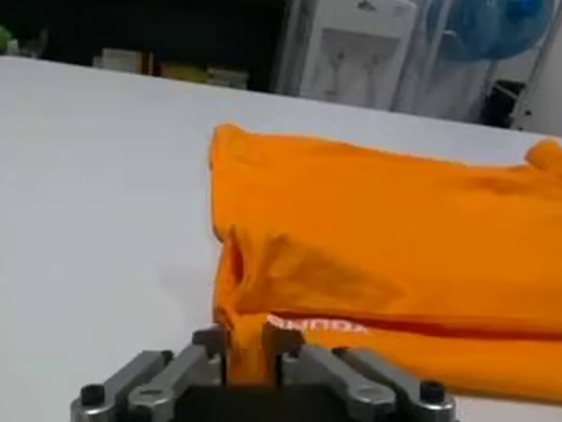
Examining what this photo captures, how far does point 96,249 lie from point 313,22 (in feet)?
4.562

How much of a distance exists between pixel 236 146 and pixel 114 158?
108mm

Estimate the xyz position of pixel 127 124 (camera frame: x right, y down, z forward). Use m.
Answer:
(-0.142, -0.080, 0.460)

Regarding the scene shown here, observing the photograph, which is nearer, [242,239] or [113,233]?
[242,239]

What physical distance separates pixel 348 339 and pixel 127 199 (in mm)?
175

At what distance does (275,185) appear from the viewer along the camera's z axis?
392 mm

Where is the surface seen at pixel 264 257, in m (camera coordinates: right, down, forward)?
(-0.009, 0.023, 0.252)

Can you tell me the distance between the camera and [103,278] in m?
0.255

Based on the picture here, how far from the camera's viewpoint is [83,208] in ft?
1.021

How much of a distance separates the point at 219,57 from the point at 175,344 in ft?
5.855

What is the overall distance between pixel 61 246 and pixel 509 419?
233 millimetres

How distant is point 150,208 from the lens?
0.328 metres

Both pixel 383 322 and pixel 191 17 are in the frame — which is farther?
pixel 191 17

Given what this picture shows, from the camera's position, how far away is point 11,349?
0.201m

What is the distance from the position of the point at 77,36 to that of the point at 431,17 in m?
1.224

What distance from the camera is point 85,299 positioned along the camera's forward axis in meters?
0.238

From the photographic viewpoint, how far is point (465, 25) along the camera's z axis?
1.592 metres

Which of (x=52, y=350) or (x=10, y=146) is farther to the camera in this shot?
(x=10, y=146)

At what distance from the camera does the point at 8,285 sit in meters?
0.234

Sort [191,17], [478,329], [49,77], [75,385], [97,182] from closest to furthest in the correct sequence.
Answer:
[75,385]
[478,329]
[97,182]
[49,77]
[191,17]

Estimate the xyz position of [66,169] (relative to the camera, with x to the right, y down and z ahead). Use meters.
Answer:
(-0.155, -0.030, 0.356)

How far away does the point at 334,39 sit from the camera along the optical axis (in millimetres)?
1552

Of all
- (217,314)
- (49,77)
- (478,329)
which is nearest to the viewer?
(217,314)
